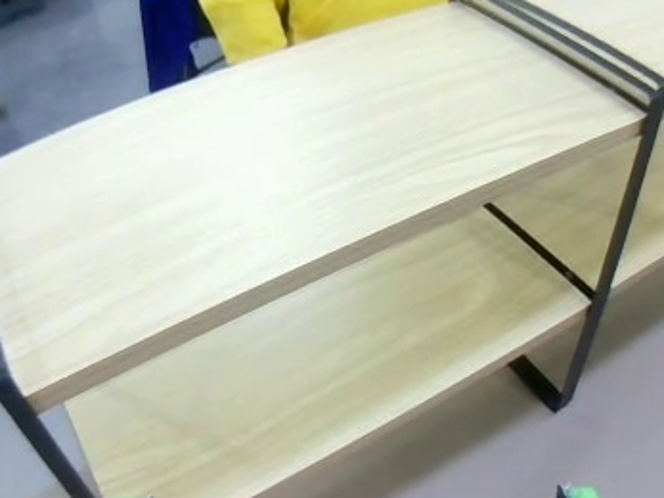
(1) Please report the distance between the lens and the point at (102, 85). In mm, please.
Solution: approximately 2851 millimetres
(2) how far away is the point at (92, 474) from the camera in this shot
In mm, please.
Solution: approximately 454 millimetres
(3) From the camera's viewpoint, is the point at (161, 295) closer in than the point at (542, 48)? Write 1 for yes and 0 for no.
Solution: 1
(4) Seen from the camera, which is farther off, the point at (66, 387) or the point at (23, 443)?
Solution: the point at (23, 443)
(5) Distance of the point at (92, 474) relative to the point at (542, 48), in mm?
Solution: approximately 441 millimetres
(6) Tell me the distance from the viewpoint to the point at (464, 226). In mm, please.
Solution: approximately 611 millimetres
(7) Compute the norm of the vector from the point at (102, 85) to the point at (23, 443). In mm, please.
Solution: approximately 1757 millimetres
